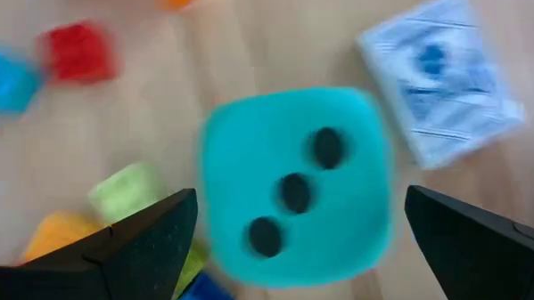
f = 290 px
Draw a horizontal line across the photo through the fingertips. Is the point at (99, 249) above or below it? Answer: below
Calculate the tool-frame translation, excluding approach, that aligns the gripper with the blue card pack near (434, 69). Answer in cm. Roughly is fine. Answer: right by 8, then up by 4
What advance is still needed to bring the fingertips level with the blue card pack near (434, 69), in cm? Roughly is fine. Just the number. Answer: 9
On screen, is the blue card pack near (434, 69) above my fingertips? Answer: yes
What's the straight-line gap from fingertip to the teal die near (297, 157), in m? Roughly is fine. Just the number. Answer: 0.02
